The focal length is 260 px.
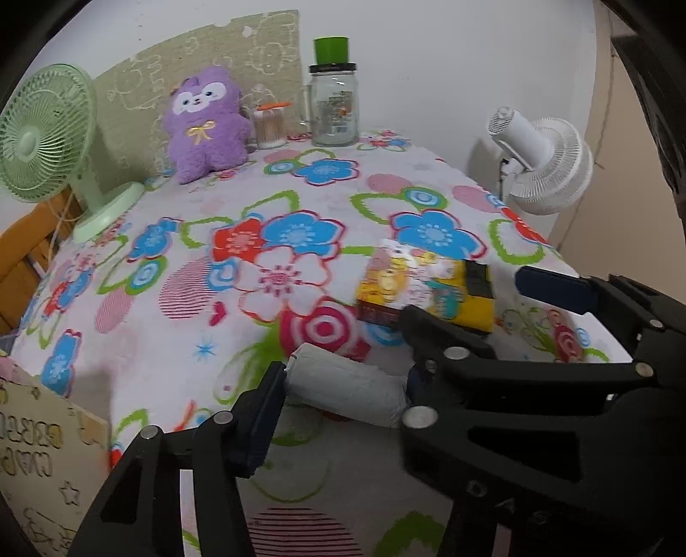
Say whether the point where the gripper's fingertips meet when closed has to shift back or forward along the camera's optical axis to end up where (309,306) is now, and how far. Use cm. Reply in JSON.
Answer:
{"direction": "forward", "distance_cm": 3.2}

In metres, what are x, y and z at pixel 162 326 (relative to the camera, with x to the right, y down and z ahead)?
(-0.131, 0.019, 0.155)

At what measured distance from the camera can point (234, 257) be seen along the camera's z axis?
0.645ft

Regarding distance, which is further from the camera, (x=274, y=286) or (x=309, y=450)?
(x=274, y=286)

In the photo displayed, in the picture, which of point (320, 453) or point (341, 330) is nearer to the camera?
point (320, 453)

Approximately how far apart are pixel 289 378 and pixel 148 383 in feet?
0.347

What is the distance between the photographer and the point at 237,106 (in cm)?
31.4

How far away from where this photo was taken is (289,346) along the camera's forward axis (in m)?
0.145

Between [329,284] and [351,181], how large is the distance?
160 mm

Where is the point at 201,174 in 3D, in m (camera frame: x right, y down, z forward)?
(-0.222, -0.192, 0.330)

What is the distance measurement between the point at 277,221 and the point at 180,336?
0.431 feet

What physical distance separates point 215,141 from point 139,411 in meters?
0.361

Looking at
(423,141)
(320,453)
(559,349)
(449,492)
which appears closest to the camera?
(449,492)

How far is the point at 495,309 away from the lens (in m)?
0.155

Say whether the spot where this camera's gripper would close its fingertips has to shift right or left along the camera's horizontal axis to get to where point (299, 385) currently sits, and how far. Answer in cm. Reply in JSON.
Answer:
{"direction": "left", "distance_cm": 1.9}

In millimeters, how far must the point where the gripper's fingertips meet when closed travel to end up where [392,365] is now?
25

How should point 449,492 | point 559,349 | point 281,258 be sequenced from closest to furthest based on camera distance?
point 449,492 < point 559,349 < point 281,258

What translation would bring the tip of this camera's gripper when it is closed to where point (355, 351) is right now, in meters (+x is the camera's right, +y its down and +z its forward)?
(0.005, -0.006, 0.010)

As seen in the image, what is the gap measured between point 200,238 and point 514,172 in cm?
65.5

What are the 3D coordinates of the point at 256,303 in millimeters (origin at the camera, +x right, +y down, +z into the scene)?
(-58, 3, 165)

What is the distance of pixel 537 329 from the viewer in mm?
143

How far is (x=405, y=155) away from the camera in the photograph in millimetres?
337

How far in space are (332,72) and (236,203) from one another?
247mm

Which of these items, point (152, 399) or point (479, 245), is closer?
point (152, 399)

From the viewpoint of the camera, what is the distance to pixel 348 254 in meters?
0.193

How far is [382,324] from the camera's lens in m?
0.148

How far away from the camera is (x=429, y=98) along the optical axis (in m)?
0.459
